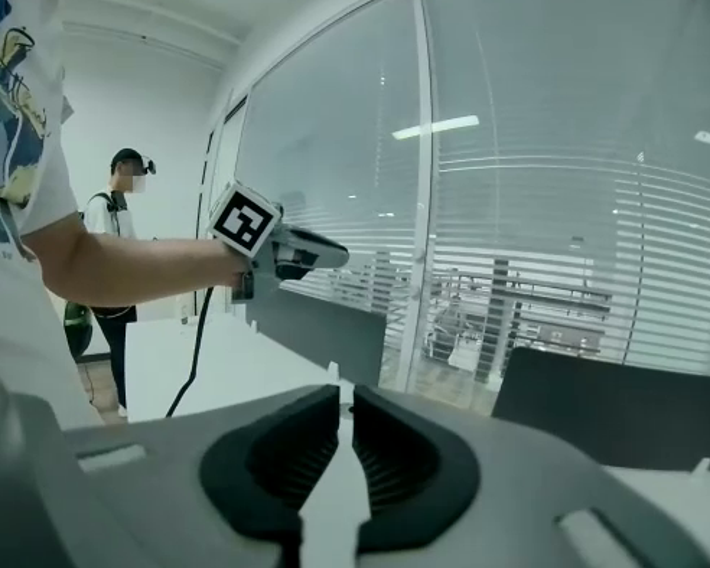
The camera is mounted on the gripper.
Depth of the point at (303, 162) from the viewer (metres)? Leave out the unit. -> 0.806
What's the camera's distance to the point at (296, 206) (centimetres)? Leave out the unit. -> 83.3
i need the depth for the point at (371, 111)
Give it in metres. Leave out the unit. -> 0.608
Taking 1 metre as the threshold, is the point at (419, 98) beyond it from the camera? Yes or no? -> No
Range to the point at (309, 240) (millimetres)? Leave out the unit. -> 280
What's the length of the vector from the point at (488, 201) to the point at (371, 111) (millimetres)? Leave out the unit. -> 483
